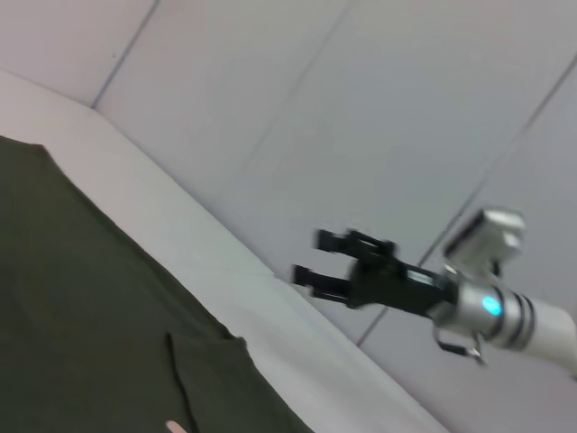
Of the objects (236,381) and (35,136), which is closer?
(236,381)

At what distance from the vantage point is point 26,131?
2.562 feet

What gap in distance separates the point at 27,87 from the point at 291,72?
474 millimetres

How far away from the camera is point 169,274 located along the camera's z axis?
62.3cm

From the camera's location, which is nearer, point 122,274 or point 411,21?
point 122,274

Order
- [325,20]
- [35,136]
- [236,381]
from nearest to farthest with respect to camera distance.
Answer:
[236,381]
[35,136]
[325,20]

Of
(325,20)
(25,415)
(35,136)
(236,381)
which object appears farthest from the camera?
(325,20)

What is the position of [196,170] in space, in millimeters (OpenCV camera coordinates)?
(-168, -98, 1079)

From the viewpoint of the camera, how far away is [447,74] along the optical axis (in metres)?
0.880

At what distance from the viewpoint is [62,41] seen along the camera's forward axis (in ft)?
3.424

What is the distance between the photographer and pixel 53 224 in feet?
1.840

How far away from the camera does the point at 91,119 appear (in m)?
1.104

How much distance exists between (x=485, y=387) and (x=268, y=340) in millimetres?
355

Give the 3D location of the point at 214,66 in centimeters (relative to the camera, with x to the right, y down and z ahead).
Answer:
(-13.4, -30.2, 108.2)

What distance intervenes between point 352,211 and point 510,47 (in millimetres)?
347

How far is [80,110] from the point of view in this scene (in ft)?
3.640

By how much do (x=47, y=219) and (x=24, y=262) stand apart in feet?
0.357

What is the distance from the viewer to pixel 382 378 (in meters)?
0.833

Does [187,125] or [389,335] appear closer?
[389,335]

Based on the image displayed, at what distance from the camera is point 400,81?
2.995ft

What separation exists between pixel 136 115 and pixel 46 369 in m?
0.861

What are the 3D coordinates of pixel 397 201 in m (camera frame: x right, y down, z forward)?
(0.187, -0.030, 0.896)

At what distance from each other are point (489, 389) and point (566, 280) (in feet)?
0.627
